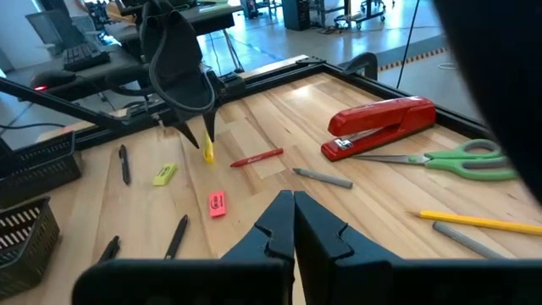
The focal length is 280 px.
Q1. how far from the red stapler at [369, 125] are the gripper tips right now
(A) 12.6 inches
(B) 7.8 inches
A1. (A)

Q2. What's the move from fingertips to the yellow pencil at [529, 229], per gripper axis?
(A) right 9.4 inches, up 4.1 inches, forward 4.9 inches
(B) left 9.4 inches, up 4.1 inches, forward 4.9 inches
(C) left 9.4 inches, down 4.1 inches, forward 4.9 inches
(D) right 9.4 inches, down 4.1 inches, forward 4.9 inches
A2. (D)

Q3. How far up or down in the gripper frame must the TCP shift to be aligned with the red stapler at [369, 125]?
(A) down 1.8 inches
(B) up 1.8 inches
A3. (A)

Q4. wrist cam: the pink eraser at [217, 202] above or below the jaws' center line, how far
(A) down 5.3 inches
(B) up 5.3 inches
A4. (A)

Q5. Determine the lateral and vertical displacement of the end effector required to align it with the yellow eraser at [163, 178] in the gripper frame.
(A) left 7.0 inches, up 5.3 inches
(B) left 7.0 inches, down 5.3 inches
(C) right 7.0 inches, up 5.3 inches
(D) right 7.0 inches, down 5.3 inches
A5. (B)

